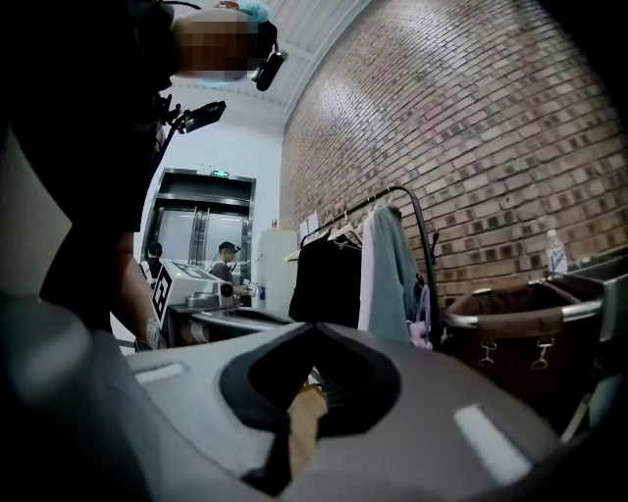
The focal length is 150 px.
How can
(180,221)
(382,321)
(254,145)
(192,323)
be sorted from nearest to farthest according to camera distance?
(192,323) < (382,321) < (180,221) < (254,145)

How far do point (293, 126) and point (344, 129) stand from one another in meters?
2.142

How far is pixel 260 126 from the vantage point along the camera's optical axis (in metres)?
3.019

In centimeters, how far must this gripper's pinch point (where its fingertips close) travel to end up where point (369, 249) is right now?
35.6

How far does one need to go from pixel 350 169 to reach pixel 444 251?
929 mm

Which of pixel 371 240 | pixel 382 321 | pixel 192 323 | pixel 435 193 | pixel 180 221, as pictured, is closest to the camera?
pixel 192 323

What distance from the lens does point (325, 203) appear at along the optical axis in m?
1.432

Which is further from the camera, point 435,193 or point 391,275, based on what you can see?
point 435,193

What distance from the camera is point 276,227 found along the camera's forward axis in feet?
6.387

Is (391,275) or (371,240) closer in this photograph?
(391,275)

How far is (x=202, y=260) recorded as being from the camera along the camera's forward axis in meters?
2.299

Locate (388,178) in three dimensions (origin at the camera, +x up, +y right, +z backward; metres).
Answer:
(0.445, 0.448, -0.819)

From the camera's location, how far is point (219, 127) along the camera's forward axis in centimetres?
257.9

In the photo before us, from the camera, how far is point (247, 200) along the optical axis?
2726 millimetres

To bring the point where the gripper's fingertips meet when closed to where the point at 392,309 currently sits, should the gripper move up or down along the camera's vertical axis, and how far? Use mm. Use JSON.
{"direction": "down", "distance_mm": 88}

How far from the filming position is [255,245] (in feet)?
8.492

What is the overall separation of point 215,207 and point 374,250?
315.1cm

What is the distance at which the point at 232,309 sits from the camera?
0.175 meters

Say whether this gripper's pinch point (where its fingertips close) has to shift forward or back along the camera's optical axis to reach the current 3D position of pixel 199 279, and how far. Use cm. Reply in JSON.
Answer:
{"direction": "forward", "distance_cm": 5.4}

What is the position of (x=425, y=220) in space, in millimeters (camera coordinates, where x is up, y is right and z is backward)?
(150, 541, -630)

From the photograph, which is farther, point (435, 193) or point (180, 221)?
point (180, 221)

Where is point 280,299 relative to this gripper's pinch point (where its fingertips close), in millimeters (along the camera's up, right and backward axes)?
(-543, -427, -1613)

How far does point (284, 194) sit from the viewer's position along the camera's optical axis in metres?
2.689

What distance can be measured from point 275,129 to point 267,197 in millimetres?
2115

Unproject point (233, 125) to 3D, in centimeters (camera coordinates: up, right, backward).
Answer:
(310.5, -204.9, -273.0)

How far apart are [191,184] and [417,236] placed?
3.642 m

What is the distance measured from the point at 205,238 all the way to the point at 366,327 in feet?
9.867
